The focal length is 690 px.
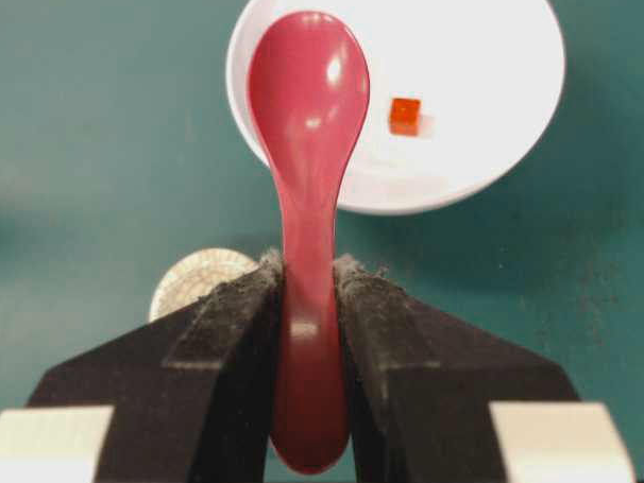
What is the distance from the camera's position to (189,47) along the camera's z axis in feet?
1.37

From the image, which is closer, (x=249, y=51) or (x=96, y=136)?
(x=249, y=51)

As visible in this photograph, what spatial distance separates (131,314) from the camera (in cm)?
35.6

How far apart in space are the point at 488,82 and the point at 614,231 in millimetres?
100

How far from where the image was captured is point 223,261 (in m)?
0.34

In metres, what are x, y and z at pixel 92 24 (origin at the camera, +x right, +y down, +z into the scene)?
(-0.142, -0.135, 0.430)

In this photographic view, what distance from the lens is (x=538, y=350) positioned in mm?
333

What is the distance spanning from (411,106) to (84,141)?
7.39 inches

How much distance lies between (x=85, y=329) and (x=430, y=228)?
0.611 feet

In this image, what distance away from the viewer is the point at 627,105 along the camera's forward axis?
0.38 meters

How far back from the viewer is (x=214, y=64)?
410 mm

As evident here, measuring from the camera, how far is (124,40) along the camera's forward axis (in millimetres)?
423

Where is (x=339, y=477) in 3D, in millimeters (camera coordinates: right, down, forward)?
(8, 110, 321)

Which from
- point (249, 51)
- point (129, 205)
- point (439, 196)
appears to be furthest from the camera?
point (129, 205)

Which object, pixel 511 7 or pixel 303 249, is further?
pixel 511 7

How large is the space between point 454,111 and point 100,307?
213 mm

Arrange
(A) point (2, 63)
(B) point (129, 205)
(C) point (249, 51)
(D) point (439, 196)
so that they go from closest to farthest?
(D) point (439, 196) < (C) point (249, 51) < (B) point (129, 205) < (A) point (2, 63)

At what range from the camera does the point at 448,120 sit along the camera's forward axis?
0.37 metres

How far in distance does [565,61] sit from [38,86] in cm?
30.8

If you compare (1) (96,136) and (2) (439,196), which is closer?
(2) (439,196)

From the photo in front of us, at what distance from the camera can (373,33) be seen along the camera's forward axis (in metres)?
0.39

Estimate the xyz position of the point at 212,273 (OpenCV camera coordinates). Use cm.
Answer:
(-5.4, 1.6, 33.8)

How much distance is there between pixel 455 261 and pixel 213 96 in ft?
0.56
